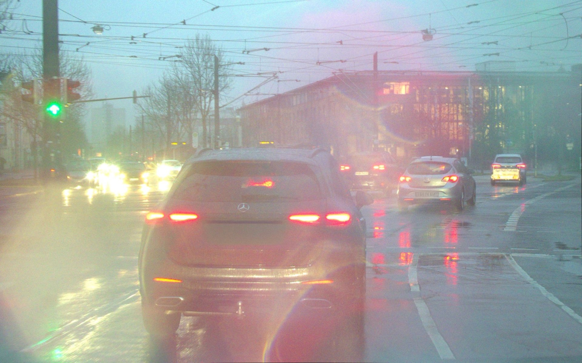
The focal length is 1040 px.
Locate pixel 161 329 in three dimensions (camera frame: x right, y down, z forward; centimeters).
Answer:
(-94, 111, 763)

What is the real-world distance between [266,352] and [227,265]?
2.29 feet

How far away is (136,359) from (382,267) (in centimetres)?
193

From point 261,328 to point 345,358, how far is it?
25.5 inches

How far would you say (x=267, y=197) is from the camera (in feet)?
25.2

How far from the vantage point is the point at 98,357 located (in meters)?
7.67

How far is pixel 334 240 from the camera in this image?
7664mm

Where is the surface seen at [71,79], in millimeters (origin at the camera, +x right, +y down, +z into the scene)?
(-4691, -2113, 22415)

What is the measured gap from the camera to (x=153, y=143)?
7.77m

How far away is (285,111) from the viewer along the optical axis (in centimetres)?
783

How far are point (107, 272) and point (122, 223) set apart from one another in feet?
1.28

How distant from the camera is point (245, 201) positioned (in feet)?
25.2

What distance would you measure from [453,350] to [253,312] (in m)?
1.78

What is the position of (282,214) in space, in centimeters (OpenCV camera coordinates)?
(-5, 27, 769)

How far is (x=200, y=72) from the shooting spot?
774 cm

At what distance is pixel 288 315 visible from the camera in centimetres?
760

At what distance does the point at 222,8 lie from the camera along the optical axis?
7.51m

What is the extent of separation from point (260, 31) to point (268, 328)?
2.15 metres
